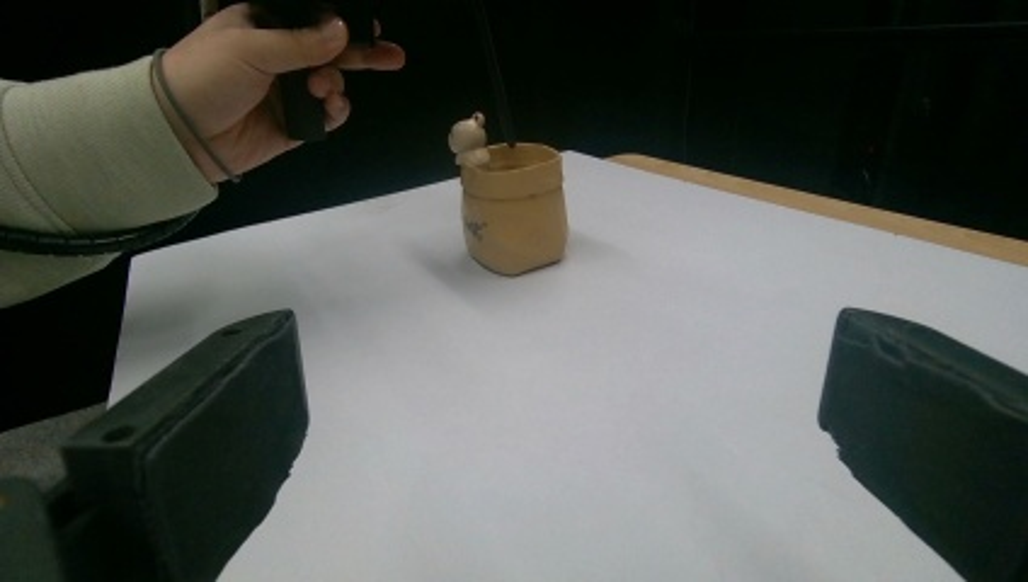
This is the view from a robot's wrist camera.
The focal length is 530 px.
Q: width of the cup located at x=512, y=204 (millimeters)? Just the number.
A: 70
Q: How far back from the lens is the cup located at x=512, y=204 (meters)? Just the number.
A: 0.352
